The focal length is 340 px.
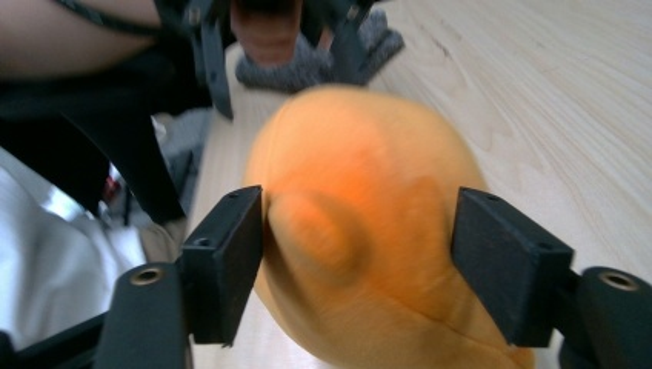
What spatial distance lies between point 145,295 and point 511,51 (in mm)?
377

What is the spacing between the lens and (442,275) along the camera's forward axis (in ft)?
0.31

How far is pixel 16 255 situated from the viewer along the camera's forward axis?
0.793ft

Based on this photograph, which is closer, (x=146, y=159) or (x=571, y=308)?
(x=571, y=308)

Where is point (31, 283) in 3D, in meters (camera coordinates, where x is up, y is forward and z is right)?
(-0.073, 0.243, -0.215)

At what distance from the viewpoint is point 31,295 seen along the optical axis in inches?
9.43

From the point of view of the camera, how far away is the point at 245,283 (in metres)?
0.08

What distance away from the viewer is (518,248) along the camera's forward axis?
0.07 metres

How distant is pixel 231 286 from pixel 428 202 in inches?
2.47

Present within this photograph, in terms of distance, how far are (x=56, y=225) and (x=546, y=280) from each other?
15.14 inches

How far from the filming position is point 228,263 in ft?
0.23

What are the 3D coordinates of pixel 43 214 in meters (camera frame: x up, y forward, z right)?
(-0.027, 0.296, -0.252)

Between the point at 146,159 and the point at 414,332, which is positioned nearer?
the point at 414,332

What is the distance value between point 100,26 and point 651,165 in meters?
0.48

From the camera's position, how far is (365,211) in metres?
0.11

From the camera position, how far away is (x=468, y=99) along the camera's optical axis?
0.29 metres

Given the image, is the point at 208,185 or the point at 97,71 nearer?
the point at 208,185
